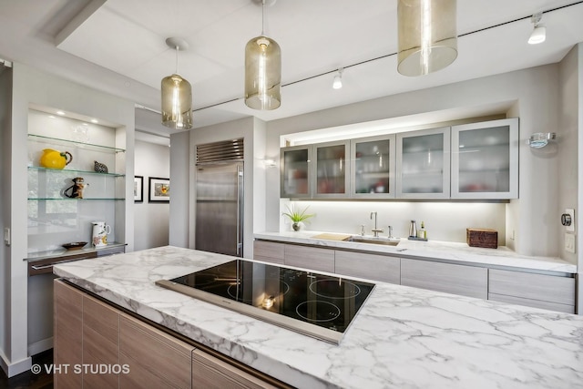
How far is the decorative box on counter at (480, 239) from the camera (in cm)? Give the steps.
Edges: (466, 237), (498, 239)
Real size ~ 30.7 cm
Apparent size = sqrt((498 - 466)**2 + (239 - 237)**2) = 32 px
Focal length ~ 250 px
Distance = focal length * real size / apparent size = 250 * 30.7 / 32 = 239.8 cm
